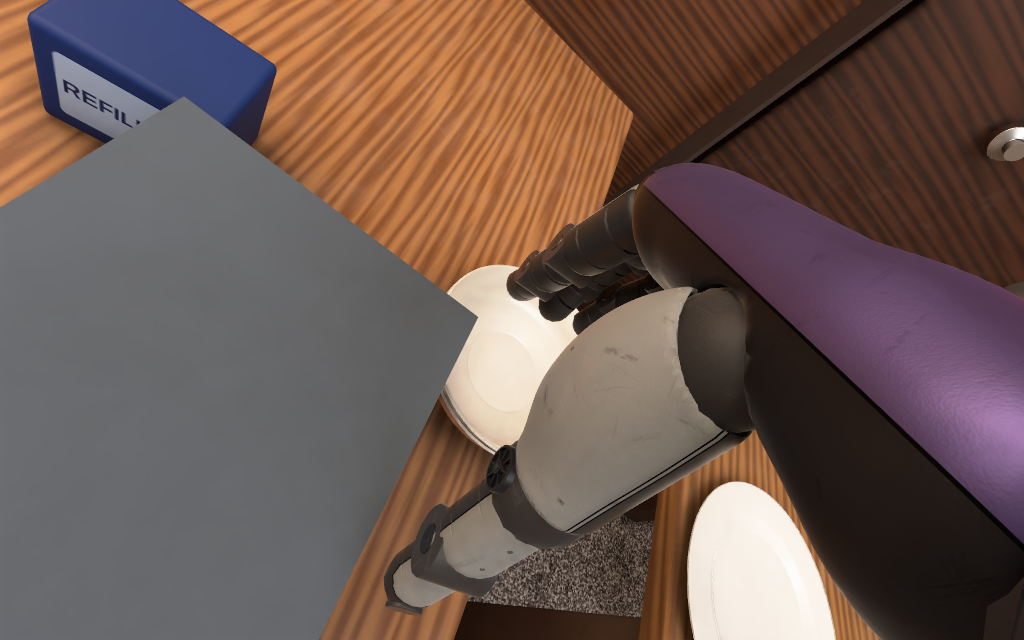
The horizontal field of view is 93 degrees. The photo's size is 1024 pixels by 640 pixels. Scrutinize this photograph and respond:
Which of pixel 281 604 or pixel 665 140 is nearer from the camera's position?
pixel 281 604

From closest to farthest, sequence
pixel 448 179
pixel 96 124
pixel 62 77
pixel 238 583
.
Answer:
pixel 238 583
pixel 62 77
pixel 96 124
pixel 448 179

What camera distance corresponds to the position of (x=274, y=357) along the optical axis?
25.7cm

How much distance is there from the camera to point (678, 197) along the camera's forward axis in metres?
0.167

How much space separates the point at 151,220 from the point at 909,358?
0.306 m

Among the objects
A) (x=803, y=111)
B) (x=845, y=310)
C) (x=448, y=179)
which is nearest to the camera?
(x=845, y=310)

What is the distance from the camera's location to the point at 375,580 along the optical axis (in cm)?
37.4

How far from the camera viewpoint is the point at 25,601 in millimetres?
176

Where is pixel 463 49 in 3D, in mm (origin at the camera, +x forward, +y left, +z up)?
(702, 70, 390)

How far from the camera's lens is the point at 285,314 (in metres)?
0.269

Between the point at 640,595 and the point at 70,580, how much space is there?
1.531m

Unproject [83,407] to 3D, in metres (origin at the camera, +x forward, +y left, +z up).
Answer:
(0.205, 0.181, -0.037)

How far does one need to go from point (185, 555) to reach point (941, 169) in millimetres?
1396

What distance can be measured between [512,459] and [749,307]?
3.52 inches

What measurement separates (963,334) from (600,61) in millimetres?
1309

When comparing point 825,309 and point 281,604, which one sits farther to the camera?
point 281,604

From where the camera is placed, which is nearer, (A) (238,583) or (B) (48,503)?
(B) (48,503)

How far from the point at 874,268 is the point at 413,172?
0.518 meters

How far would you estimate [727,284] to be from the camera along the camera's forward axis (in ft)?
0.417

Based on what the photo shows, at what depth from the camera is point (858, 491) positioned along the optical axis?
81mm

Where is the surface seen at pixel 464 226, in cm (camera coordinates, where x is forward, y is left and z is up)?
(57.0, 5.6, 11.0)

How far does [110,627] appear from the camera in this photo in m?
0.186

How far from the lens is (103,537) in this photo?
0.637 ft
